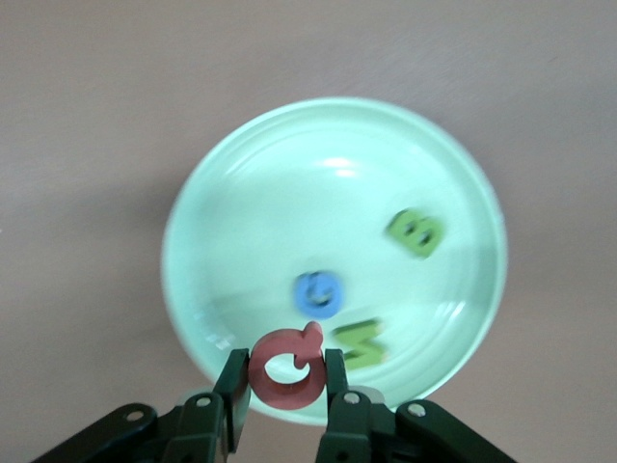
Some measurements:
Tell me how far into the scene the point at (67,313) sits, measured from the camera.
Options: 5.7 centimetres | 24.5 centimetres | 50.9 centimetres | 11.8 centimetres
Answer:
24.5 centimetres
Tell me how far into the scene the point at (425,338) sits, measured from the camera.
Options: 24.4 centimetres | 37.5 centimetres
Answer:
24.4 centimetres
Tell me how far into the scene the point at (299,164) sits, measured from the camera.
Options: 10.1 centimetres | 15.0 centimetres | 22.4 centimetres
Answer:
22.4 centimetres
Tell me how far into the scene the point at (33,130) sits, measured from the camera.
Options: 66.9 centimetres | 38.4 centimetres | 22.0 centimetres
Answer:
22.0 centimetres
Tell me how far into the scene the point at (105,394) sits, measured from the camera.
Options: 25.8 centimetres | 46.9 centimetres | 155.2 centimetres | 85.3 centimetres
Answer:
25.8 centimetres
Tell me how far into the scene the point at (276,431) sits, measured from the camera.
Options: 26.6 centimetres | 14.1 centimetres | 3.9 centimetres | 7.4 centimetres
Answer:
26.6 centimetres
